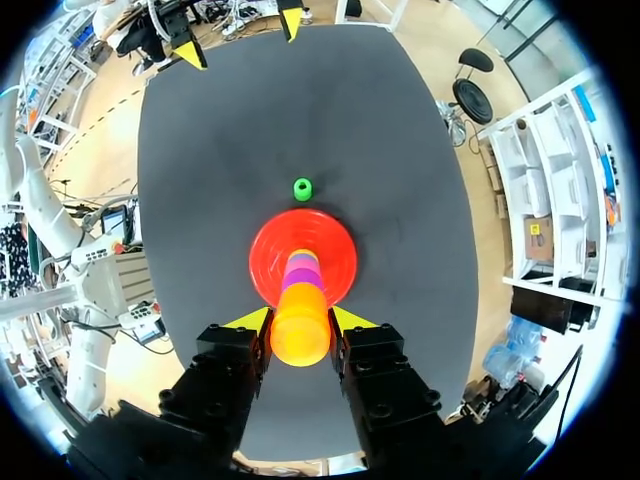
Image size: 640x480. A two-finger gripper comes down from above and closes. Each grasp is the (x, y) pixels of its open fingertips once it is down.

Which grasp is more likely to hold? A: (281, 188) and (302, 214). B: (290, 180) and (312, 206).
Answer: B

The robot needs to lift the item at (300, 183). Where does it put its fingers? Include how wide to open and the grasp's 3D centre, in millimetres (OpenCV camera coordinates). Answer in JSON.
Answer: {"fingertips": [[288, 192], [316, 191]], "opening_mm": 44, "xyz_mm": [-8, -64, 321]}

